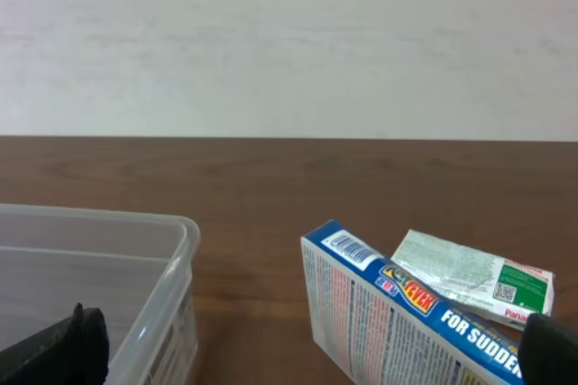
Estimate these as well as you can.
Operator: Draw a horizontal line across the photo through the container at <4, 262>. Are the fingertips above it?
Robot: no
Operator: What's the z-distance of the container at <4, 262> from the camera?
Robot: 12.0 in
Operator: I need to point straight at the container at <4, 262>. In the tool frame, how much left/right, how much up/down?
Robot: 8.9 in left / 4.0 in down
